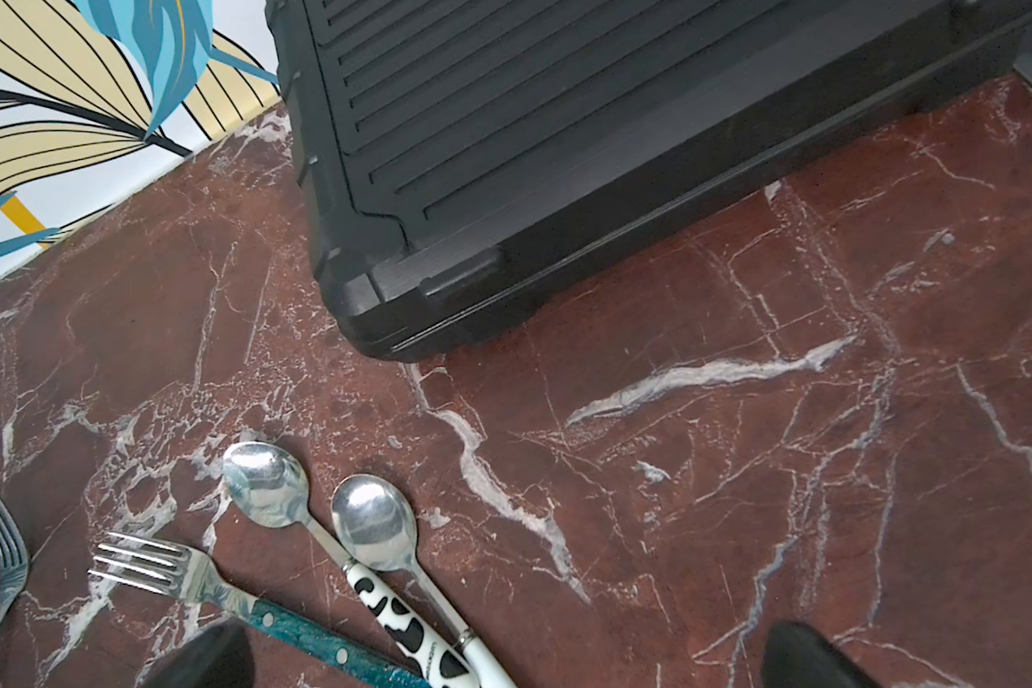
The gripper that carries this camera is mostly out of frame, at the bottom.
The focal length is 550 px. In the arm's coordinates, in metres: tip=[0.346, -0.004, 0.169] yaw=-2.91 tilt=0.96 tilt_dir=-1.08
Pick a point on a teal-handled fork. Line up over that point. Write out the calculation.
Teal-handled fork: pixel (150, 564)
Where the gripper would land: (631, 633)
Gap right in the image: about -0.274 m
Gap up in the image: about 0.029 m
Image right, in the arm's axes = (cos(yaw), sin(yaw)) = (cos(-2.91), sin(-2.91)) = (-0.973, -0.230)
Image up, in the arm's axes = (-sin(yaw), cos(yaw)) = (0.230, -0.973)
Move = gap right * image right + gap up * image up = -0.274 * (-0.973, -0.230) + 0.029 * (0.230, -0.973) = (0.273, 0.035) m
Goal = tip + move = (0.346, -0.004) + (0.273, 0.035) = (0.619, 0.031) m
Length of the move = sqrt(0.273^2 + 0.035^2) = 0.275 m
Lined up before moving (within 0.02 m)? 0.275 >= 0.02, so no
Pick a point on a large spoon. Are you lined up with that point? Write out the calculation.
Large spoon: pixel (264, 476)
Where the gripper would land: (631, 633)
Gap right in the image: about -0.181 m
Gap up in the image: about 0.066 m
Image right, in the arm's axes = (cos(yaw), sin(yaw)) = (cos(-2.91), sin(-2.91)) = (-0.973, -0.230)
Image up, in the arm's axes = (-sin(yaw), cos(yaw)) = (0.230, -0.973)
Move = gap right * image right + gap up * image up = -0.181 * (-0.973, -0.230) + 0.066 * (0.230, -0.973) = (0.191, -0.023) m
Goal = tip + move = (0.346, -0.004) + (0.191, -0.023) = (0.537, -0.027) m
Length of the move = sqrt(0.191^2 + (-0.023)^2) = 0.192 m
Lined up (within 0.02 m)? 0.192 >= 0.02, so no
